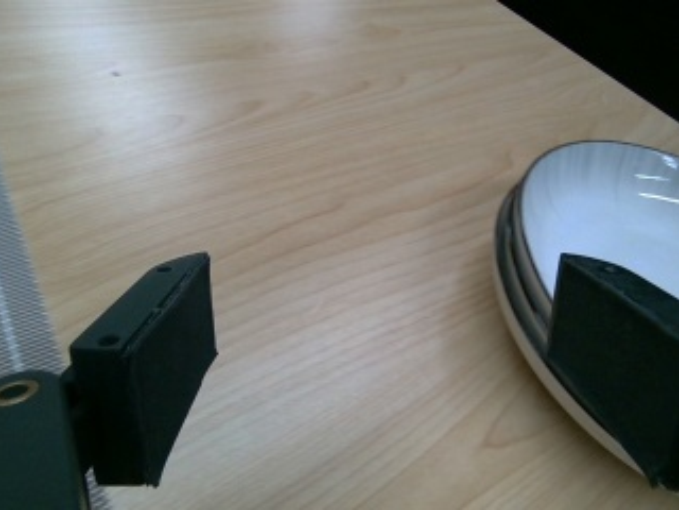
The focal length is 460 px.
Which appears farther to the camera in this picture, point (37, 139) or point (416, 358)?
point (37, 139)

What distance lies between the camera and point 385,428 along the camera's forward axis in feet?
0.56

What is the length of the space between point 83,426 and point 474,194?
0.24 metres

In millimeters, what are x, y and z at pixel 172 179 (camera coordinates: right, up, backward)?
(-82, 37, -228)

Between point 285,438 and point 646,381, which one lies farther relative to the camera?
point 285,438

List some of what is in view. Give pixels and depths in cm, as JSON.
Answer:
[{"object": "plate", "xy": [656, 213], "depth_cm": 24.8}]

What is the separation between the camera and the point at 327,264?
0.701 ft

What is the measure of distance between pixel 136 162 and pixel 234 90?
0.285 ft

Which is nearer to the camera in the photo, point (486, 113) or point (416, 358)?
point (416, 358)

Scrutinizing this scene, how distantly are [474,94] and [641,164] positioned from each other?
13.7cm

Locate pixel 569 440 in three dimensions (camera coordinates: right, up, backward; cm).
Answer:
(9.2, -7.4, -18.3)

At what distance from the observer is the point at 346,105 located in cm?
30.0

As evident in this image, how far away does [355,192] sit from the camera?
0.25 metres

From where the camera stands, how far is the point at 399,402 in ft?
0.58

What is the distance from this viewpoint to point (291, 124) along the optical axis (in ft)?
0.90

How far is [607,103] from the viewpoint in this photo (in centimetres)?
38.4

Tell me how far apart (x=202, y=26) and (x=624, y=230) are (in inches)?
11.90

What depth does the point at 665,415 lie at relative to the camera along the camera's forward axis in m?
0.07
